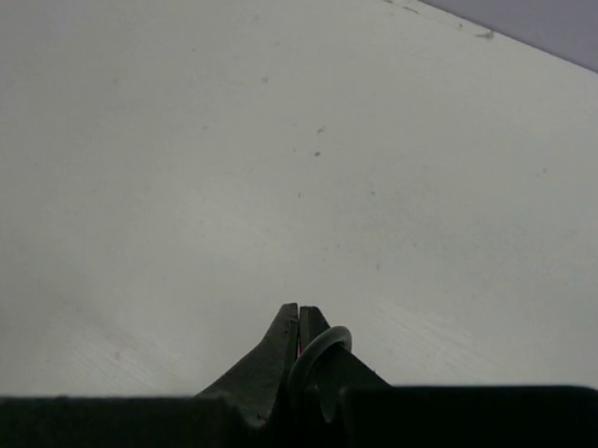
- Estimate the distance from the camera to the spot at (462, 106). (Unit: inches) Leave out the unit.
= 18.8
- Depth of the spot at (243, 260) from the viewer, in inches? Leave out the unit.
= 18.6
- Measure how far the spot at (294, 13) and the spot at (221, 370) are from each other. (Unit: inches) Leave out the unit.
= 15.5
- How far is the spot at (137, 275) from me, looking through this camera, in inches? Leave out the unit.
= 19.2
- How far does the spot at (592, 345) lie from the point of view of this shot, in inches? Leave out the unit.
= 15.7
